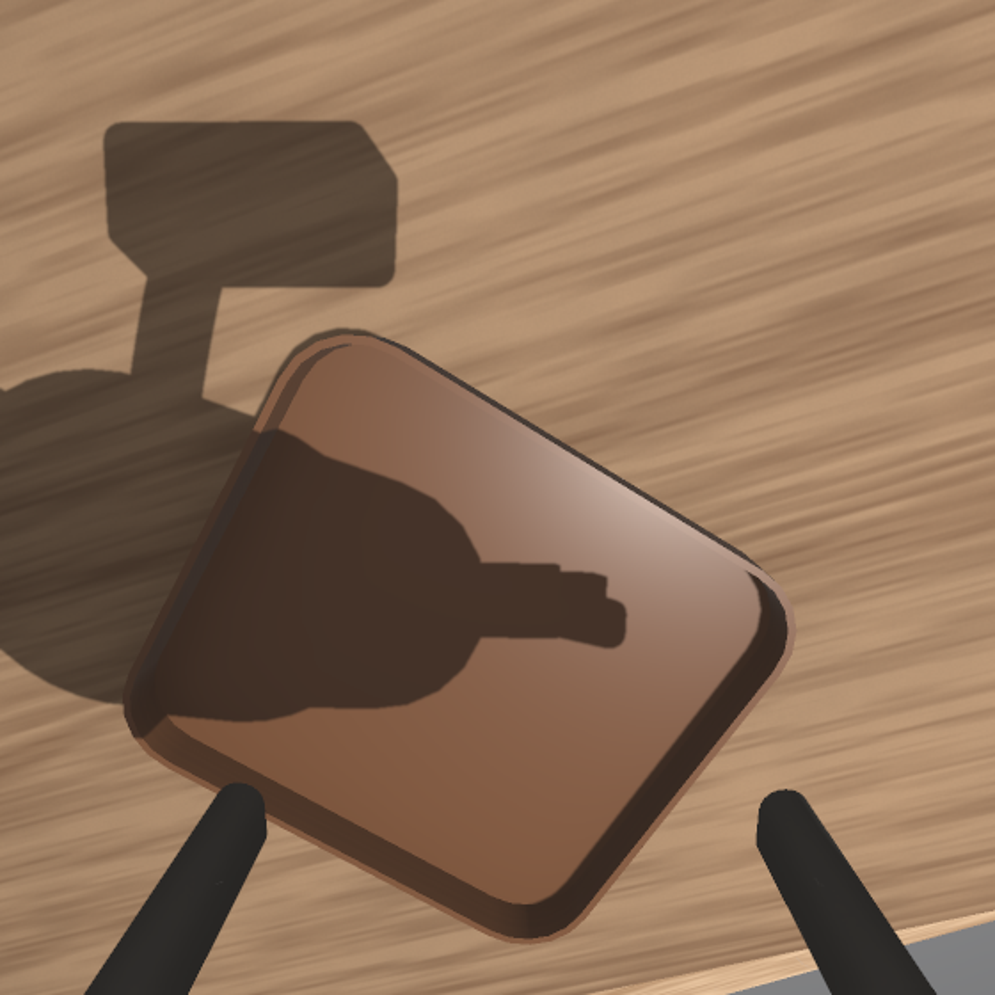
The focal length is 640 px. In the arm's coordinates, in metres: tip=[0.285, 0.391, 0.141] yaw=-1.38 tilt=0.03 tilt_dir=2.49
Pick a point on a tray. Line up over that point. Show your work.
Tray: pixel (450, 644)
Spot straight below the gripper: (514, 634)
Gap right in the picture ≈ -0.018 m
Gap up in the picture ≈ -0.003 m
Picture right, in the arm's axes = (cos(yaw), sin(yaw)) = (cos(-1.38), sin(-1.38)) = (0.190, -0.982)
Picture up, in the arm's axes = (-sin(yaw), cos(yaw)) = (0.982, 0.190)
Move = gap right × picture right + gap up × picture up = -0.018 × (0.190, -0.982) + (-0.003) × (0.982, 0.190) = (-0.006, 0.017) m
Goal = tip + move = (0.285, 0.391) + (-0.006, 0.017) = (0.279, 0.408) m
Distance to move = √((-0.006)² + 0.017²) = 0.018 m
Lined up before the move (within 0.02 m)? 0.018 < 0.02, so yes
